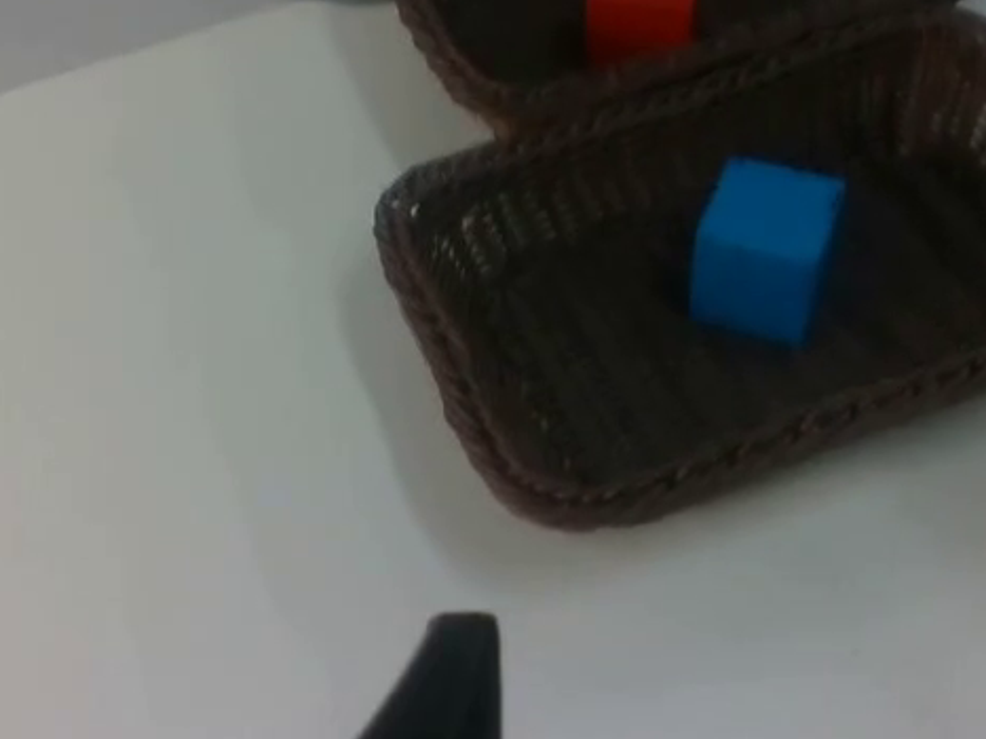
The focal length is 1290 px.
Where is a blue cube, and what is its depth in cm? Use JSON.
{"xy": [765, 235], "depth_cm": 50.9}
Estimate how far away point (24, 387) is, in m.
0.567
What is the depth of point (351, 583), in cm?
49.6
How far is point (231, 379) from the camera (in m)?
0.563
